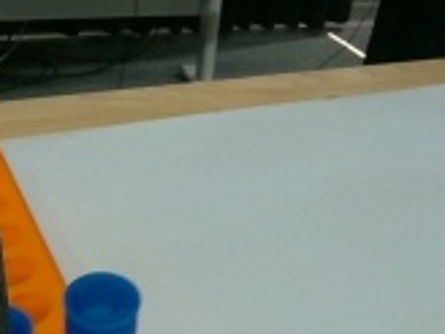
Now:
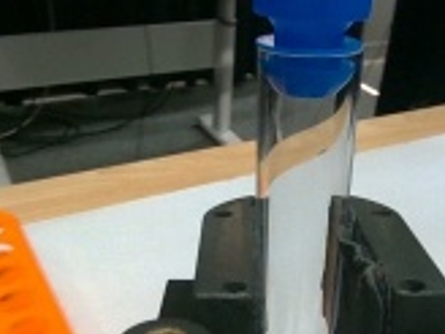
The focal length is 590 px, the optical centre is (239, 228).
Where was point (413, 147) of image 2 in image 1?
[406, 95]
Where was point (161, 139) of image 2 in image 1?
[142, 86]
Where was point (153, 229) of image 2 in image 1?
[134, 154]
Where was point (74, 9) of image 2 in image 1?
out of view
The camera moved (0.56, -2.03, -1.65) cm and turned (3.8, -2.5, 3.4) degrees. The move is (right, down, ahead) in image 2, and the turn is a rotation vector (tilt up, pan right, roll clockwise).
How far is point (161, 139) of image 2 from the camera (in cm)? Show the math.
Same point in image 1: (142, 86)
Lens distortion: small
With the camera's turn undone = (142, 86) rotated by (-3.8, 2.5, -3.4) degrees = (162, 133)
Shift in y = 133 - 139 = -6 px, too small to triangulate
Depth by eye: about 199.7 cm
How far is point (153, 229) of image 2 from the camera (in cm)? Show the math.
Same point in image 1: (134, 154)
Lens distortion: small
With the camera's turn undone = (134, 154) rotated by (-3.8, 2.5, -3.4) degrees = (158, 199)
Shift in y = 199 - 229 = -30 px
Pixels from centre = 199 - 228 = -29 px
Depth = (focal length * move down - pixels from centre * move ahead) / shift = (590 * (-2.03) - (-29) * (-1.65)) / (-30) = (-1197.7 - 47.85) / (-30) = -1245.55 / (-30) = 41.5 cm
